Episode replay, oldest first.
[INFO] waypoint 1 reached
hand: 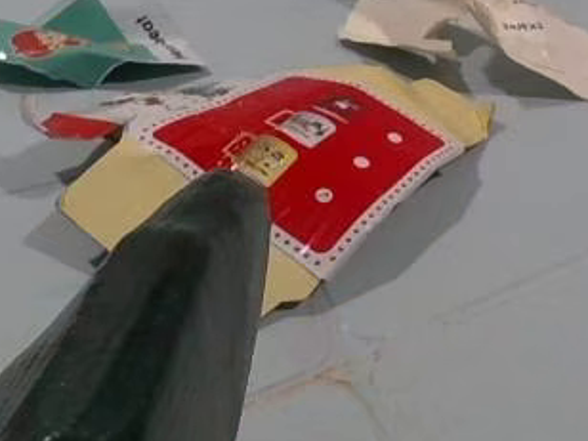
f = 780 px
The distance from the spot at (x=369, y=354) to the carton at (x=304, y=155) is 7.4 cm.
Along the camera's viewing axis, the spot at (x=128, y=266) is 7.5 cm out.
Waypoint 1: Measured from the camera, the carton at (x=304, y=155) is 25.6 cm away.
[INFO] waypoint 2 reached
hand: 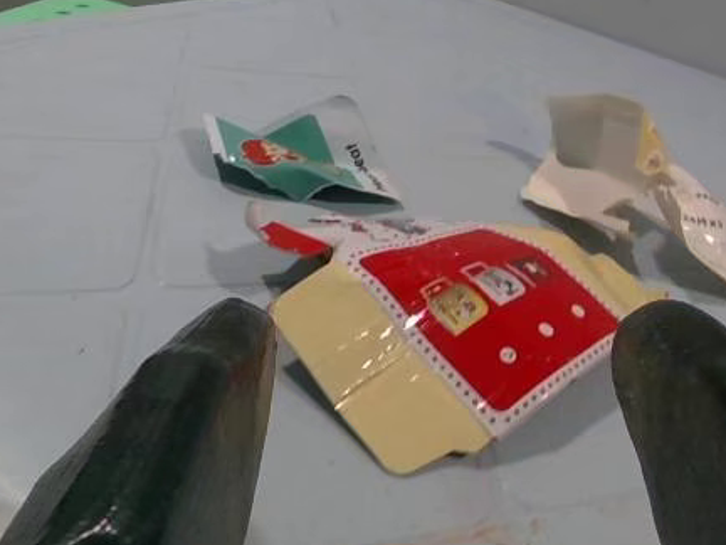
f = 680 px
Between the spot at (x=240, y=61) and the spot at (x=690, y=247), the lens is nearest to the spot at (x=690, y=247).
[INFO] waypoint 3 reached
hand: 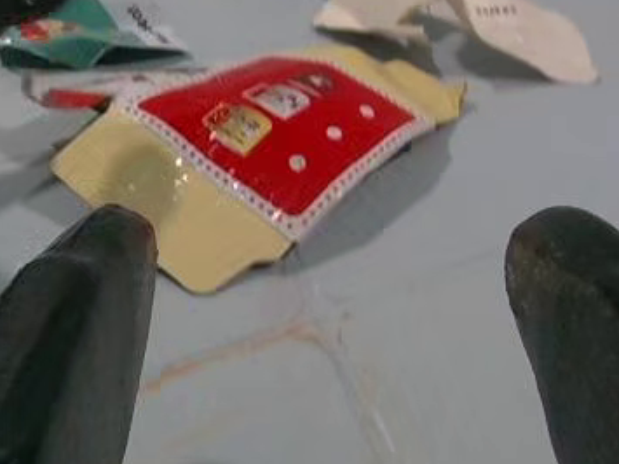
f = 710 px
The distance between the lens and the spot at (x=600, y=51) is 36.3 cm.
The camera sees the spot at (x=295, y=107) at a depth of 25.0 cm.
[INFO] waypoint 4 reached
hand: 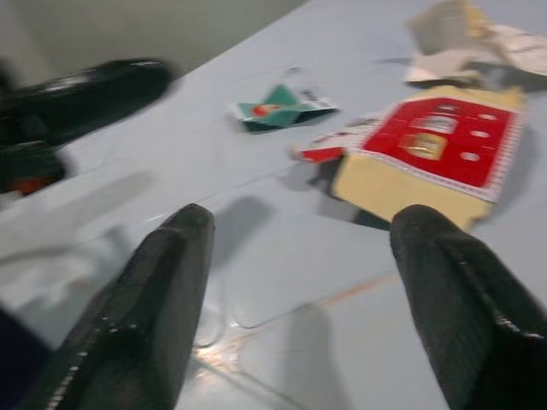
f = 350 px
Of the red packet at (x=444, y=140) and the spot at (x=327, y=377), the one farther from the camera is the red packet at (x=444, y=140).
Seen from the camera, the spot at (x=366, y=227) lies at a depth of 18.7 cm.
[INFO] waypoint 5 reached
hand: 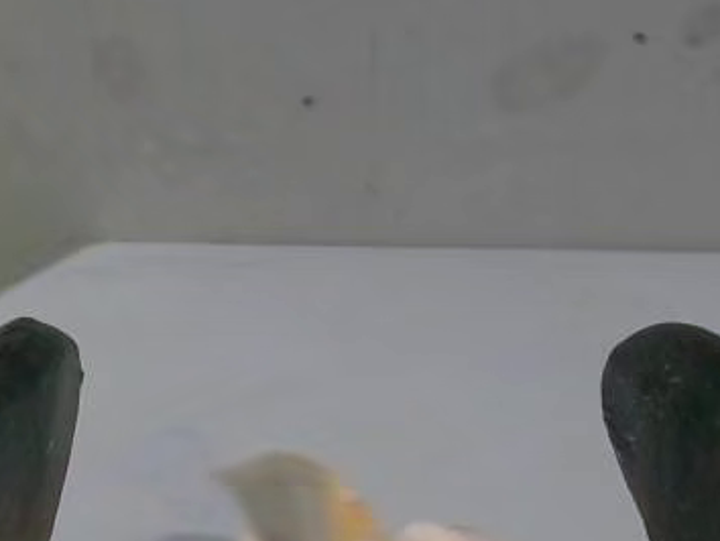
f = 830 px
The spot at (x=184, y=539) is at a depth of 30.5 cm.
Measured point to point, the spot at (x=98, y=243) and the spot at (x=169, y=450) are 44.9 cm apart.
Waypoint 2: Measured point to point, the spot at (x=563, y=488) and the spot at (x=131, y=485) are 16.7 cm apart.
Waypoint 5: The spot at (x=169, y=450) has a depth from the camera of 37.1 cm.
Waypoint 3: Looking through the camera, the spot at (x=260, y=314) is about 19.7 cm away.
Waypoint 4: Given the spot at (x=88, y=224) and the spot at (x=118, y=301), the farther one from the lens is the spot at (x=88, y=224).
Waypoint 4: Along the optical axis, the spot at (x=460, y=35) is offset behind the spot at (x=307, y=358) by 16.4 cm.
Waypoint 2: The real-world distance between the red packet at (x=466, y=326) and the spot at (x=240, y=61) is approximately 28.7 cm.
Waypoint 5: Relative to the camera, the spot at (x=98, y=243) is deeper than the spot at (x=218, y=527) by 46.2 cm.
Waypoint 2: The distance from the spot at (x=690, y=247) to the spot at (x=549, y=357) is 12.7 cm.
